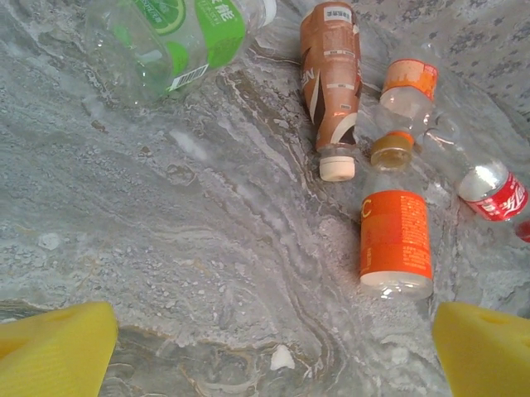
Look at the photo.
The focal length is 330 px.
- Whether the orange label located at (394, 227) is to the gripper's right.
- Yes
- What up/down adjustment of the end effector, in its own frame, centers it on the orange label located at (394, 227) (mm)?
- Down: 68 mm
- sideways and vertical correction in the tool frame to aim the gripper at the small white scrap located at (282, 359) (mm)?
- Right: 8 mm; down: 145 mm
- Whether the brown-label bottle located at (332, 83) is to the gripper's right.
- Yes
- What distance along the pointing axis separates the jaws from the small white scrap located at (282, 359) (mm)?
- 101 mm
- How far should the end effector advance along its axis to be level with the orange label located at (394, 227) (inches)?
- 7 in
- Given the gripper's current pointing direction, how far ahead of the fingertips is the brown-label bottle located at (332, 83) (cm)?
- 24 cm
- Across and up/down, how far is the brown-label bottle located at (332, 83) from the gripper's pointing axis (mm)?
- Right: 53 mm; up: 40 mm
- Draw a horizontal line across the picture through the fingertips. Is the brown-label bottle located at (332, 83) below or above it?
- Above
